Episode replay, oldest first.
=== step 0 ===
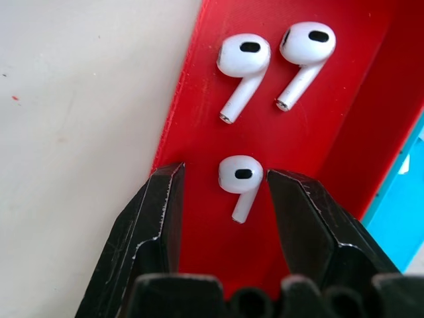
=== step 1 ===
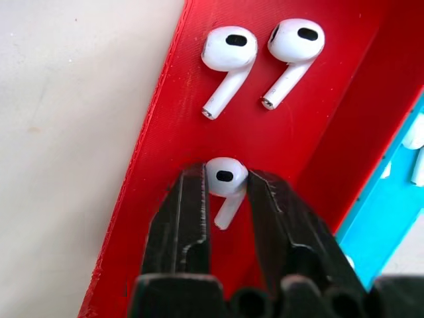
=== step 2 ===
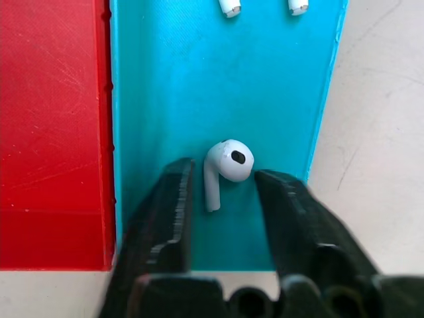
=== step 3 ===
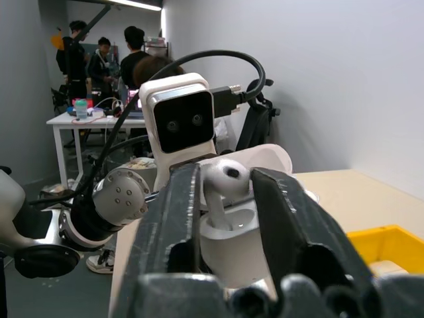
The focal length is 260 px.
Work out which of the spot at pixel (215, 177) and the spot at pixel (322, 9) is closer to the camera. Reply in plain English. The spot at pixel (215, 177) is closer to the camera.
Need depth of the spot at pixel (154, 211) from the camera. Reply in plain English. Its depth is about 6.7 centimeters.
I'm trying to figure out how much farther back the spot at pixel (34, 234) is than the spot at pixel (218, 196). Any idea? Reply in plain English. About 16.3 centimeters.
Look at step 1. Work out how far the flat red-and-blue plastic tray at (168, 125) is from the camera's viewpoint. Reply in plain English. Around 9.8 centimeters.
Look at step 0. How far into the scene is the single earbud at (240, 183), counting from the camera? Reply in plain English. About 9.9 centimeters.
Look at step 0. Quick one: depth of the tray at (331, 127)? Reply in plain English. I'd estimate 10.8 centimeters.
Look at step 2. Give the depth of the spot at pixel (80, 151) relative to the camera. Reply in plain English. It's 10.0 centimeters away.
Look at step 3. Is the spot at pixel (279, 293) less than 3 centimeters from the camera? no
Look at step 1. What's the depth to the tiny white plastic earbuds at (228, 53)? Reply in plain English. The camera is 8.5 centimeters from the tiny white plastic earbuds at (228, 53).
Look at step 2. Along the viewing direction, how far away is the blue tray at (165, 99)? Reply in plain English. Somewhere near 9.7 centimeters.
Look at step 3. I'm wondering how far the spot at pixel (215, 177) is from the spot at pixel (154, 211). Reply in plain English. ~3.9 centimeters
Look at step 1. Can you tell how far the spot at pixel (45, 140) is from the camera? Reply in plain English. Approximately 9.6 centimeters.
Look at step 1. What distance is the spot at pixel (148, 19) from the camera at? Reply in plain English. The spot at pixel (148, 19) sits about 9.0 centimeters away.
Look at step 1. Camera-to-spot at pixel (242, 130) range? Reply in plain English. The spot at pixel (242, 130) sits about 10.4 centimeters away.
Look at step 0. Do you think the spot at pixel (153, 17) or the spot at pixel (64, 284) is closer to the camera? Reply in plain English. The spot at pixel (153, 17) is closest.
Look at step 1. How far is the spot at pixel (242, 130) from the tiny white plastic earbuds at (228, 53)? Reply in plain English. Roughly 3.1 centimeters in a straight line.
